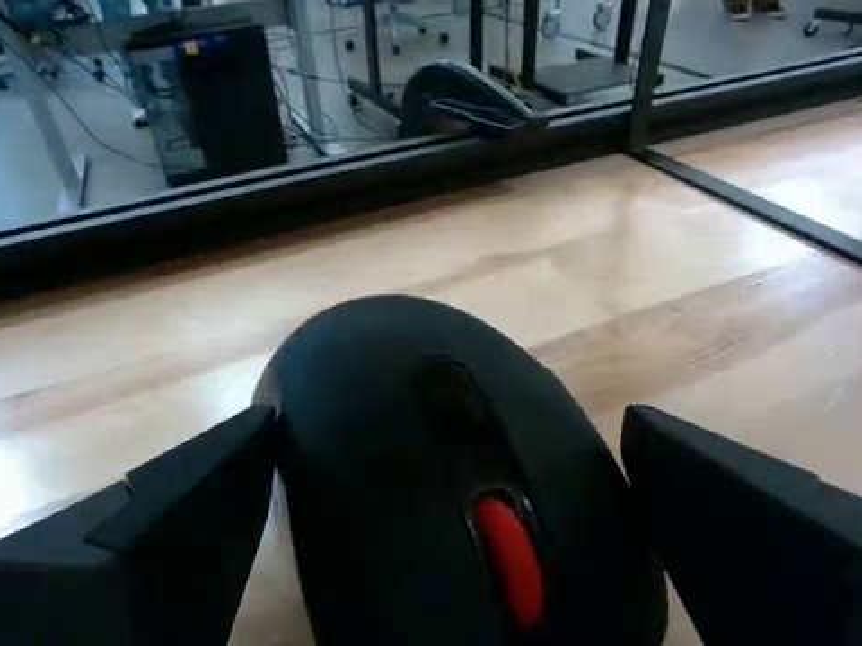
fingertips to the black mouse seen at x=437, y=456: 0.7 inches
